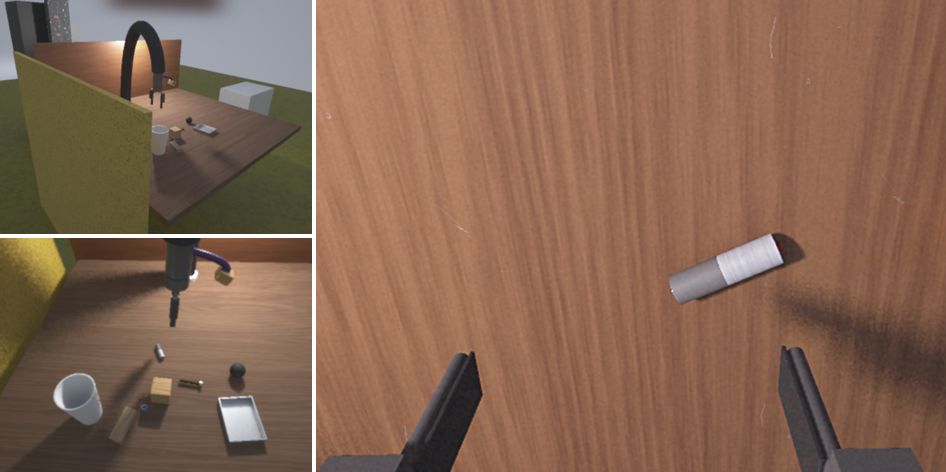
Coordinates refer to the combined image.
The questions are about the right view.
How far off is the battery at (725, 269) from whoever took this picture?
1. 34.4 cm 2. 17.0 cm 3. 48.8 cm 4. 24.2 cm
4

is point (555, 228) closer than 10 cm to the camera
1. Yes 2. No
2

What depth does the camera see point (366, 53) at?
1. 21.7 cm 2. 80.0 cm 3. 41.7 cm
1

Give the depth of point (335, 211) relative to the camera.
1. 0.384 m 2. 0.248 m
2

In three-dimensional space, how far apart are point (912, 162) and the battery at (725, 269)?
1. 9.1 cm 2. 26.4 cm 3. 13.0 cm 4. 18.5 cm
1

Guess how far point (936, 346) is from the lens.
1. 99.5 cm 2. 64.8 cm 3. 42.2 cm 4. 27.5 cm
4

